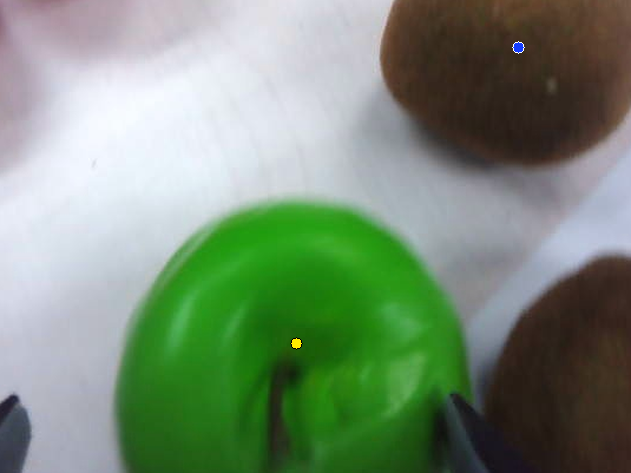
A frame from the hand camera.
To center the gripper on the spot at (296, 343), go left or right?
right

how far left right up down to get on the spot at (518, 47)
right by 6.6 cm, up by 4.3 cm

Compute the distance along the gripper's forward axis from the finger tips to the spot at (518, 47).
about 7.2 cm

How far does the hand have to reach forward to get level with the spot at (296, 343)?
about 1.3 cm

